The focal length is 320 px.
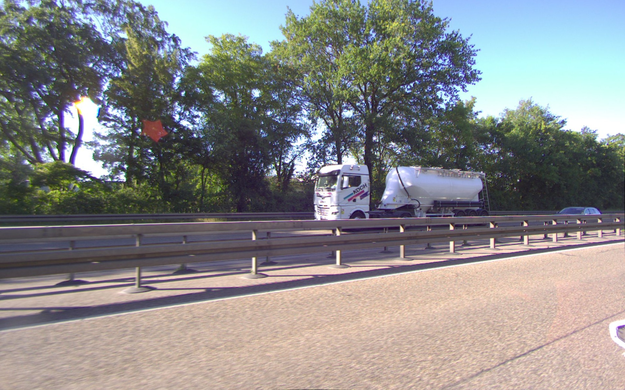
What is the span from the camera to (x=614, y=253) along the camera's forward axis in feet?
29.6

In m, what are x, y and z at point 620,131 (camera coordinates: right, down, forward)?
(65.95, -13.62, 69.21)

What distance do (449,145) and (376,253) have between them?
3078 centimetres

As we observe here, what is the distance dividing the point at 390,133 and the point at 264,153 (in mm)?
10178

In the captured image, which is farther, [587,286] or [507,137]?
[507,137]

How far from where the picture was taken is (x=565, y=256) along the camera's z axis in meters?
8.35

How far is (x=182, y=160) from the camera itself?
2288cm

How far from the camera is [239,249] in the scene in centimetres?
584

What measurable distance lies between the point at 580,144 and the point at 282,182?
4874 cm

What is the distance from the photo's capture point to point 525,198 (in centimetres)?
4057

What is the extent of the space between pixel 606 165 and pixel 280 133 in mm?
52886

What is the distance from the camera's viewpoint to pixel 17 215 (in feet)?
48.4

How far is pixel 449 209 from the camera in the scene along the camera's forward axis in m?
22.2

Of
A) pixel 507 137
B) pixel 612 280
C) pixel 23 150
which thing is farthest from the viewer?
pixel 507 137

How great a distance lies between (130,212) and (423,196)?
1703 centimetres

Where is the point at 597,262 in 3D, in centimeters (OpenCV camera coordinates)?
(670, 149, 760)

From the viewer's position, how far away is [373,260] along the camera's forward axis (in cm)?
774

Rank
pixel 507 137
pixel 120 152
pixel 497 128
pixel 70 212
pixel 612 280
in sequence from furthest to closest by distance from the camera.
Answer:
1. pixel 497 128
2. pixel 507 137
3. pixel 120 152
4. pixel 70 212
5. pixel 612 280

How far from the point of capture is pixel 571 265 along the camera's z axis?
24.2 feet

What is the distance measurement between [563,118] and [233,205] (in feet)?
151

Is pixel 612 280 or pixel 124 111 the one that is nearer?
pixel 612 280

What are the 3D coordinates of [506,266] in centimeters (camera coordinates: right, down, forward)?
(415, 145, 694)

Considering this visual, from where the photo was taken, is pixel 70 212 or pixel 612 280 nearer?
pixel 612 280
